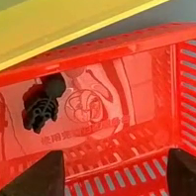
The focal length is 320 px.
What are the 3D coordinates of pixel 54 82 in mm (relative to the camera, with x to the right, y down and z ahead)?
(-24, -8, 177)

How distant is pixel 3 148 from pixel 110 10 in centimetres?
11.4

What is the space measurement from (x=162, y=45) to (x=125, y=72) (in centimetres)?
6.2

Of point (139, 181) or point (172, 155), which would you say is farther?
point (139, 181)

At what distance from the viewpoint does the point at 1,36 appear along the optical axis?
13.3 cm

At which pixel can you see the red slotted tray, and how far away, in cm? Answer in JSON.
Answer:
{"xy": [106, 146], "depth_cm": 21.0}

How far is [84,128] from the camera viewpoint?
0.201m

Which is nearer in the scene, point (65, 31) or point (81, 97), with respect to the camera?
point (65, 31)

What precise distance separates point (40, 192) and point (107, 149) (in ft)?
0.462

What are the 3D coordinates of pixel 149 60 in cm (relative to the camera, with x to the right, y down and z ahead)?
(3.1, -2.2, 19.5)

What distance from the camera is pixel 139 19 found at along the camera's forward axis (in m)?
0.184

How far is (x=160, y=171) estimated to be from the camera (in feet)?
0.696

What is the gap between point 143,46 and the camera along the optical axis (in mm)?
130

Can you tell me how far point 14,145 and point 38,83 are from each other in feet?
0.135

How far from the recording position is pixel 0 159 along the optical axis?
0.192m

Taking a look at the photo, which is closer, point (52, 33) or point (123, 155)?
point (52, 33)

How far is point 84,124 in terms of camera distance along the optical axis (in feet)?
0.654

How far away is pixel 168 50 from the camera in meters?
0.196
